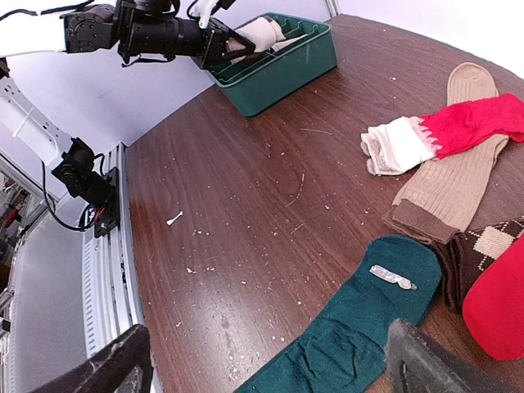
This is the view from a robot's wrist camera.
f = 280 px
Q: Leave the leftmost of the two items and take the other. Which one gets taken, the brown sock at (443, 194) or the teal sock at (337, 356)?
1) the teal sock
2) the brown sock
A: 2
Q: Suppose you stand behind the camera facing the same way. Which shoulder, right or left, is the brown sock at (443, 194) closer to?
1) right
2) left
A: 1
